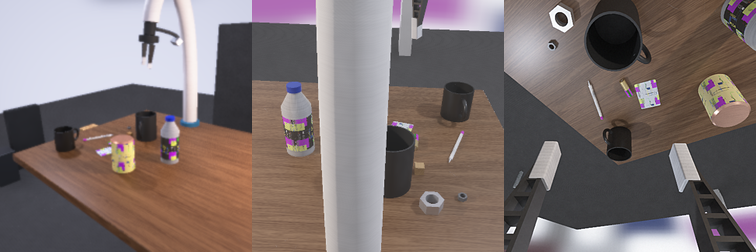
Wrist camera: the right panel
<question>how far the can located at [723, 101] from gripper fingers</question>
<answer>316 millimeters</answer>
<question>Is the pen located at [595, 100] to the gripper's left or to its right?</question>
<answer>Left</answer>
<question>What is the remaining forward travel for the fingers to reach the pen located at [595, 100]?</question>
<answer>317 millimeters</answer>
